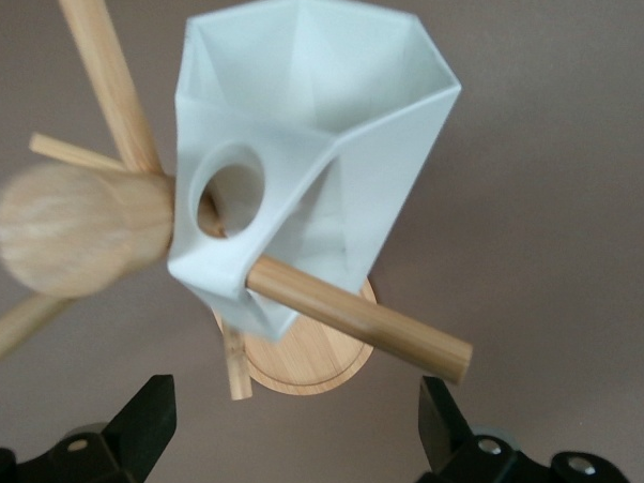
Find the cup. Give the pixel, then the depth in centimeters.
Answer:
(331, 122), 16.9 centimeters

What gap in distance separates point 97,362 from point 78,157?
0.24 meters

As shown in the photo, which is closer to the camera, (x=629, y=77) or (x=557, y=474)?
(x=557, y=474)

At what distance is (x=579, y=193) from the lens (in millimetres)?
379

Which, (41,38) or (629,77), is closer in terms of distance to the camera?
(41,38)

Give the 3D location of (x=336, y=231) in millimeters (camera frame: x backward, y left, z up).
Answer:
(-139, -5, 3)

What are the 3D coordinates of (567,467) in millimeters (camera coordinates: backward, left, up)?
(-95, -57, -53)

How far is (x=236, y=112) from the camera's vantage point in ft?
0.35

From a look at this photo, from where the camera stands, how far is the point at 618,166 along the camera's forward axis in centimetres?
37.8

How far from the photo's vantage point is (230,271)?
9.9cm

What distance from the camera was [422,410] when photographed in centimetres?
14.7

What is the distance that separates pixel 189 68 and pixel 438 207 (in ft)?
0.94

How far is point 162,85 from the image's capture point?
347mm

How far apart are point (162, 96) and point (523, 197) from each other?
0.33m

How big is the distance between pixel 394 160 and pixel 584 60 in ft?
1.10

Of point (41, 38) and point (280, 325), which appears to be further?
point (41, 38)

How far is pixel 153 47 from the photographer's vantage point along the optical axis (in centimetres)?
34.3

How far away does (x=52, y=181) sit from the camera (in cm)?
7.7
